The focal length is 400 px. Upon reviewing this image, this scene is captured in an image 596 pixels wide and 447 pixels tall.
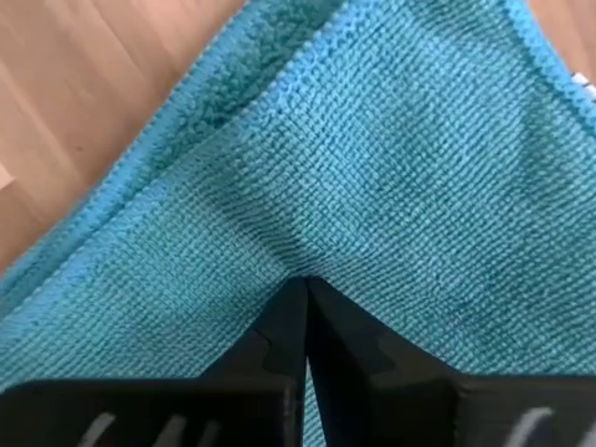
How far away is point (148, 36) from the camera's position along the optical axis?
9.3 cm

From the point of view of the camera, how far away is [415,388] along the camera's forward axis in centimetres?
4.5

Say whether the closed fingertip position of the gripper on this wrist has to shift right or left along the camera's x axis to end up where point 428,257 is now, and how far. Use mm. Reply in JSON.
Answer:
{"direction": "right", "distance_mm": 32}

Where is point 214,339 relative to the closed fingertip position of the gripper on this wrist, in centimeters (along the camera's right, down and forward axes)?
(-2.6, 1.3, 0.0)

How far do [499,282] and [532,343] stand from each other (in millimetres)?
19

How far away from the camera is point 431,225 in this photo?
10.5 cm

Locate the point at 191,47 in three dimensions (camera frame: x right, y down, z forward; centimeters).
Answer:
(-2.6, -4.2, 9.5)

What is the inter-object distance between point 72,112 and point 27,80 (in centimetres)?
1.2

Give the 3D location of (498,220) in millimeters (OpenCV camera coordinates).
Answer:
(51, -1, 106)

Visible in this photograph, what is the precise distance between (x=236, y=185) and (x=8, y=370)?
0.082 m

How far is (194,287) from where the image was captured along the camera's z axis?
10.5 centimetres

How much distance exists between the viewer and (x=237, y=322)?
4.28 inches

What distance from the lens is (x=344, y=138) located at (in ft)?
0.318

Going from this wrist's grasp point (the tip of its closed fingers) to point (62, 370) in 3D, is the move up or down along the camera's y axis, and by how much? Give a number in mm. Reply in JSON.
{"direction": "down", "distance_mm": 22}

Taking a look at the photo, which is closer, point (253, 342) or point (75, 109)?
point (253, 342)

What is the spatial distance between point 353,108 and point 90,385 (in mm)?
81

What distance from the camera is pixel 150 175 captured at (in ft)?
0.323

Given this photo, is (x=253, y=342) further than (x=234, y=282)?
No

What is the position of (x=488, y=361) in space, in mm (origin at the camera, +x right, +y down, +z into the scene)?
(52, 38, 114)

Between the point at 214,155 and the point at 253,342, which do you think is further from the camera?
the point at 214,155

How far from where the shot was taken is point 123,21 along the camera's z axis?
9.2cm

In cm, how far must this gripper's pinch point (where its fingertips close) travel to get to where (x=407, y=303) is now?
2.7

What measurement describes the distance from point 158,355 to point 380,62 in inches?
3.74

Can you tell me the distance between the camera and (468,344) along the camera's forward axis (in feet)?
0.372
